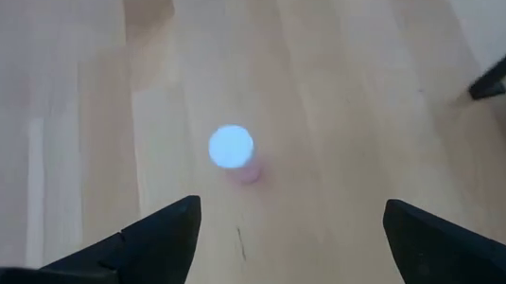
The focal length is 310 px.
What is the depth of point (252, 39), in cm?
26.6
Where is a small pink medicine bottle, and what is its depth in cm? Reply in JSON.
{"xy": [232, 155], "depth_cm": 17.6}
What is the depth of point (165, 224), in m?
0.081
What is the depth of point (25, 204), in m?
0.249
